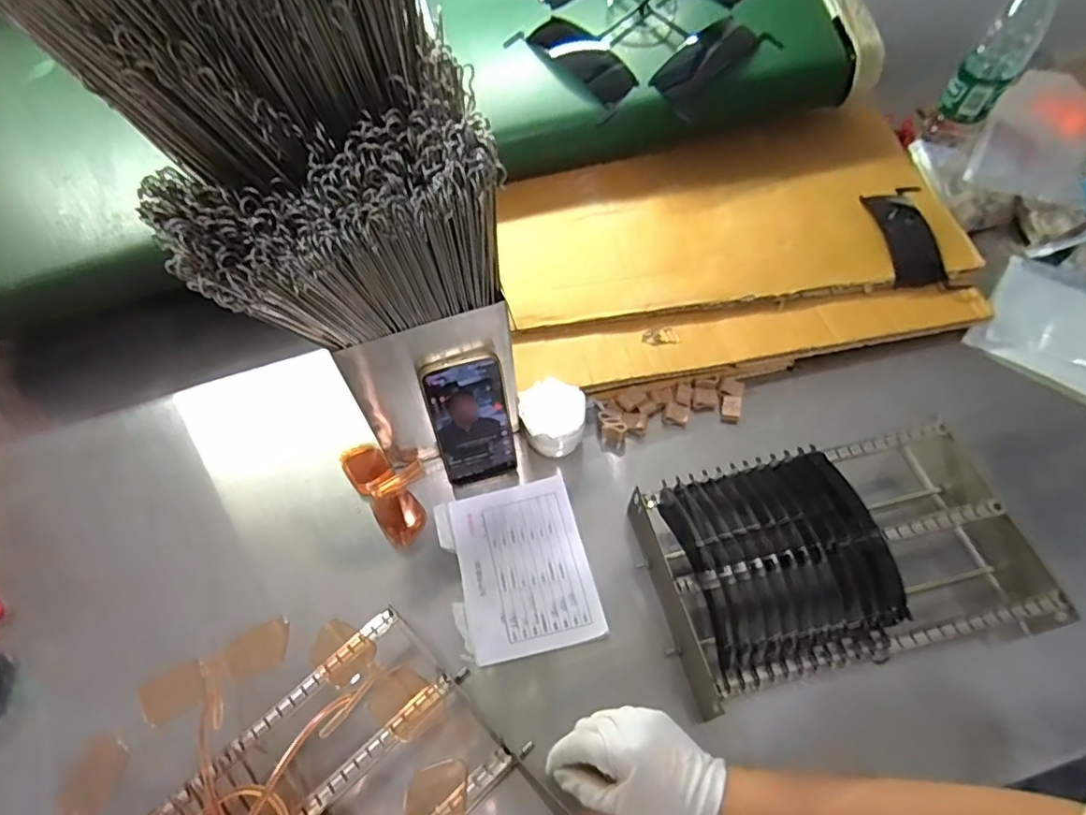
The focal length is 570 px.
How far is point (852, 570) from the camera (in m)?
0.498
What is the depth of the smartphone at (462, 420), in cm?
56.4
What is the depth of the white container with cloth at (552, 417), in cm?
62.0
